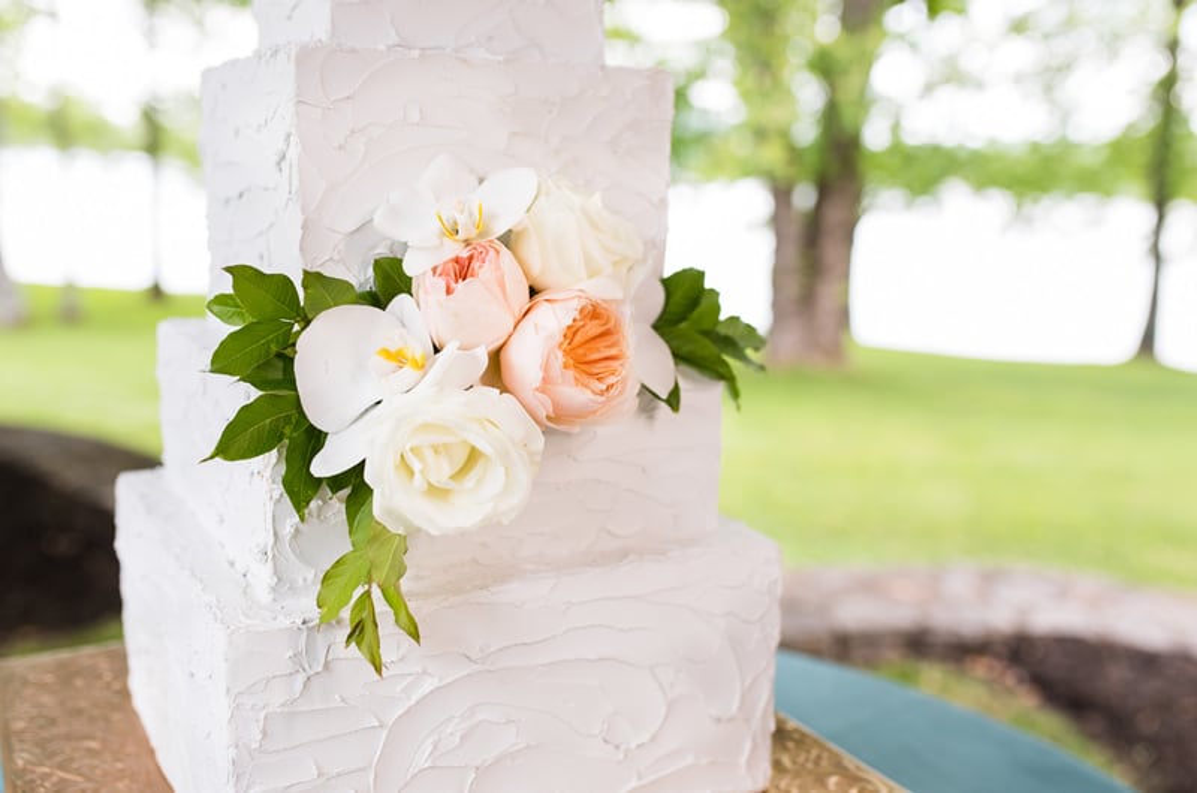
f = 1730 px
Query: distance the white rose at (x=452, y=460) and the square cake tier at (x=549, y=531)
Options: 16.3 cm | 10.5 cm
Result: 16.3 cm
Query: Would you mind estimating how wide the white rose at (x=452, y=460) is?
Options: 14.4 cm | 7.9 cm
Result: 7.9 cm
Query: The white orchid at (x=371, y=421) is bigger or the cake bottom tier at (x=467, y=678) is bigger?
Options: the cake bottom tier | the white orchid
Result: the cake bottom tier
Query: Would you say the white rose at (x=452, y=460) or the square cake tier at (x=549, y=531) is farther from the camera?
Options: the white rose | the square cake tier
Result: the square cake tier
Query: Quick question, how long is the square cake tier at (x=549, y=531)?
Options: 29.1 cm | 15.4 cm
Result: 29.1 cm
